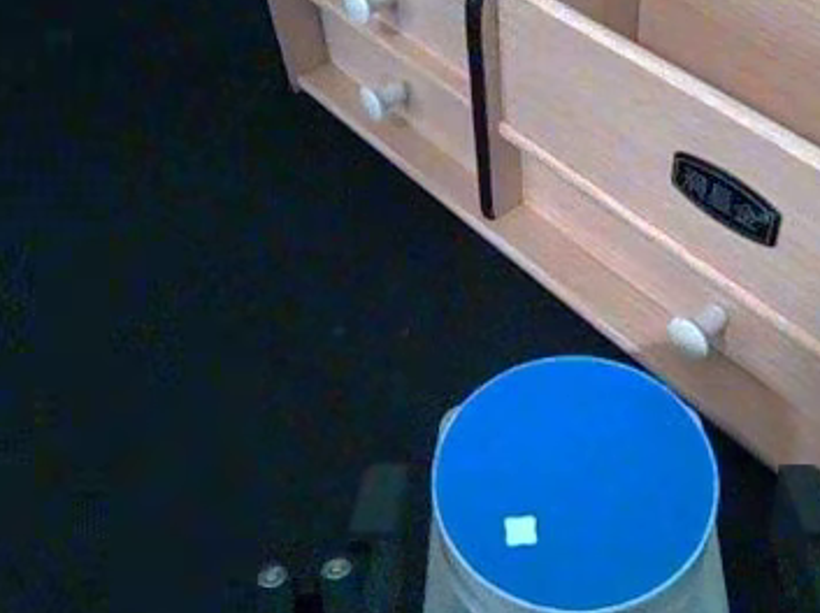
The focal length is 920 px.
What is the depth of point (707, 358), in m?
0.248
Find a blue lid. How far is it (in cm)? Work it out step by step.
Position in the image: (572, 472)
Edge pixels: (433, 485), (716, 485)
Apparent size = 716 - 433 = 283 px
Actual size ≈ 5.3 cm
Depth = focal length · actual size / apparent size = 920 · 5.3 / 283 = 17.2 cm
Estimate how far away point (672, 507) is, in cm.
16.7
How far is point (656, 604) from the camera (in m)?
0.158
